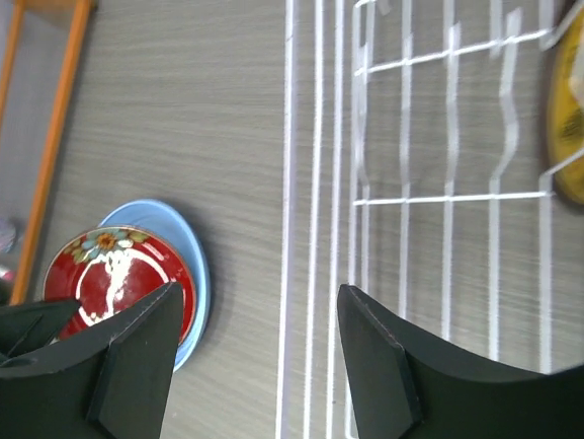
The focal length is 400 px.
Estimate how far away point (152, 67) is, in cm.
48.6
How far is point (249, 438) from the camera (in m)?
0.391
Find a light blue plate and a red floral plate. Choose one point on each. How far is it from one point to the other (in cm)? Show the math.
Light blue plate: pixel (153, 215), depth ≈ 45.0 cm
Red floral plate: pixel (107, 268), depth ≈ 42.0 cm
Offset across the image ≈ 7.0 cm
Depth offset = 45.0 - 42.0 = 3.0 cm
Total distance = √(offset across the image² + depth offset²) = √(7.0² + 3.0²) = 7.6 cm
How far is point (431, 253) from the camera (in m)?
0.315
